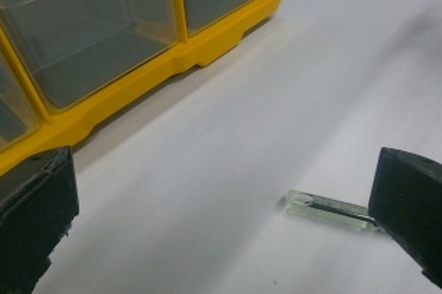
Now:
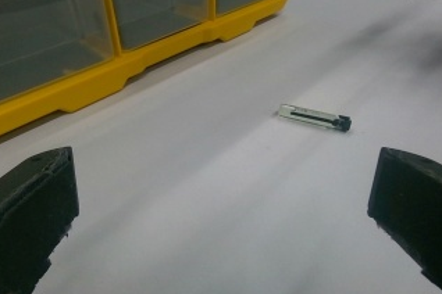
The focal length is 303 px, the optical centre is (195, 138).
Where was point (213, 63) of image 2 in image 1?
[189, 105]
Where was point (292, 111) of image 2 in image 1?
[309, 203]
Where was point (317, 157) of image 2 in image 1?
[358, 293]
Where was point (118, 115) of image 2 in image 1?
hidden
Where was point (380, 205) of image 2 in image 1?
on the gripper
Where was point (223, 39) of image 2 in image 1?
[202, 64]
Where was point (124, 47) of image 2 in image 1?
[56, 106]
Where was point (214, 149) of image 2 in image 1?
[191, 285]
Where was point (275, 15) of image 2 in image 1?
[270, 18]
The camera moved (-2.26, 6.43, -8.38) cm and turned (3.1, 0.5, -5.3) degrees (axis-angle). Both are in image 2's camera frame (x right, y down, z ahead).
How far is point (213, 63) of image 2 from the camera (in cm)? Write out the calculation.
Match in image 1: (189, 105)
Lens distortion: small
With the camera's turn undone = (189, 105) rotated by (-3.1, -0.5, 5.3) degrees = (189, 121)
Shift in y = 121 - 63 = 58 px
Pixels from centre = 121 - 138 = -17 px
Depth = (focal length * move down - pixels from centre * move ahead) / shift = (303 * 6.43 - (-17) * (-8.38)) / 58 = (1948.29 - 142.46) / 58 = 1805.83 / 58 = 31.1 cm
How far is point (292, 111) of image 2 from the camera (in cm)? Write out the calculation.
Match in image 1: (309, 203)
Lens distortion: small
With the camera's turn undone = (309, 203) rotated by (-3.1, -0.5, 5.3) degrees = (300, 230)
Shift in y = 230 - 111 = 119 px
Pixels from centre = 230 - 138 = 92 px
Depth = (focal length * move down - pixels from centre * move ahead) / shift = (303 * 6.43 - 92 * (-8.38)) / 119 = (1948.29 - (-770.96)) / 119 = 2719.25 / 119 = 22.9 cm
